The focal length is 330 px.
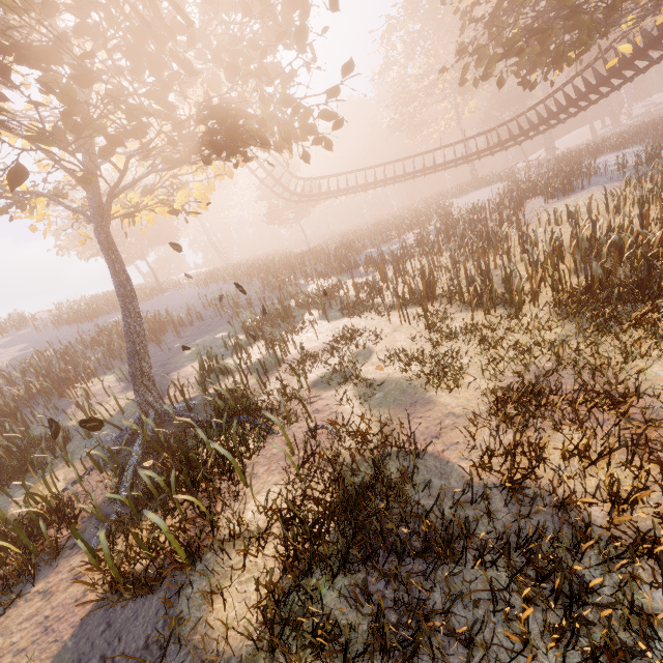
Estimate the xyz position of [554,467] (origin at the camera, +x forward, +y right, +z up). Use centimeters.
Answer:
(446, 301, -183)

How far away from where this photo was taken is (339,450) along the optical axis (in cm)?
621

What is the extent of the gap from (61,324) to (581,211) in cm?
3894

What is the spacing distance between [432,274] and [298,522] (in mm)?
10766

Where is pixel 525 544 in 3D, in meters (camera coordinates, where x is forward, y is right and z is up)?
(3.62, 2.12, -2.33)

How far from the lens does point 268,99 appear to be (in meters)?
7.07

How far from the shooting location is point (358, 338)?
11.1 meters

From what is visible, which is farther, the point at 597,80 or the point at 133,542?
the point at 597,80

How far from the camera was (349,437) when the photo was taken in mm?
6336

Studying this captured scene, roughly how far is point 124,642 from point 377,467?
3949 mm

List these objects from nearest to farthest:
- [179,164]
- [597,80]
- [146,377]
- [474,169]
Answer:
[179,164], [146,377], [597,80], [474,169]

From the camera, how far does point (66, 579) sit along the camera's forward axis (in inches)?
211

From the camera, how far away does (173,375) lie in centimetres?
1252

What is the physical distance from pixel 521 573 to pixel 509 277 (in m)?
8.30

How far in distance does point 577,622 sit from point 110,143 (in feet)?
30.2

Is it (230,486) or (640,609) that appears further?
(230,486)

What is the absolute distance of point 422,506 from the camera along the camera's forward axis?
4.42m

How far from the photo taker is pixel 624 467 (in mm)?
4176

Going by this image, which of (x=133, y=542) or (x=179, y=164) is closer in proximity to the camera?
(x=133, y=542)

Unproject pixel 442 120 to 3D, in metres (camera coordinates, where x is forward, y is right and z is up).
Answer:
(50.03, 16.81, 31.82)

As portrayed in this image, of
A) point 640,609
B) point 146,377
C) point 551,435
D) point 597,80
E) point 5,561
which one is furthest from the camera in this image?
point 597,80

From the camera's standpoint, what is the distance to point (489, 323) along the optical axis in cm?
872

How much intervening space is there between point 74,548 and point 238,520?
350cm
